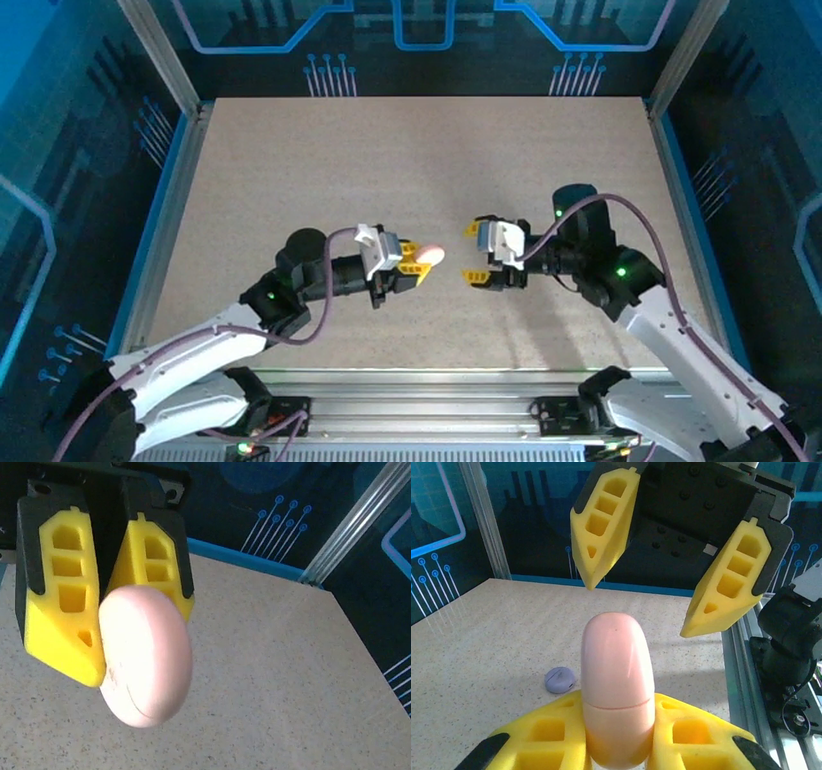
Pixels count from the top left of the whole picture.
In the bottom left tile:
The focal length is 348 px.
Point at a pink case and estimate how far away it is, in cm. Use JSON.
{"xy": [144, 657], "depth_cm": 10.7}
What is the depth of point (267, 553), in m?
0.844
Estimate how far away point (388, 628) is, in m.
0.687
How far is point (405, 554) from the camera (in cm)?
68.0
